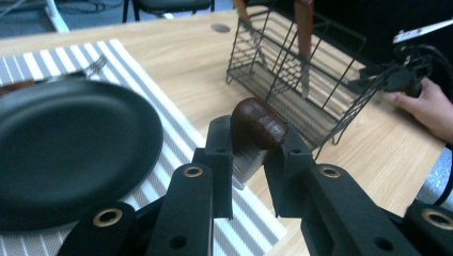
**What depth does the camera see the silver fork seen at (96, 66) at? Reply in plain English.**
386 mm from the camera.

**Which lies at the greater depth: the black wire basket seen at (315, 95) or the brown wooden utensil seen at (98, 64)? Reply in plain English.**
Probably the black wire basket.

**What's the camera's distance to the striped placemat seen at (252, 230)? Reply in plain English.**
I'd estimate 255 mm.

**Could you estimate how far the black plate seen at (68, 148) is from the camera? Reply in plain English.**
Roughly 270 mm from the viewpoint.

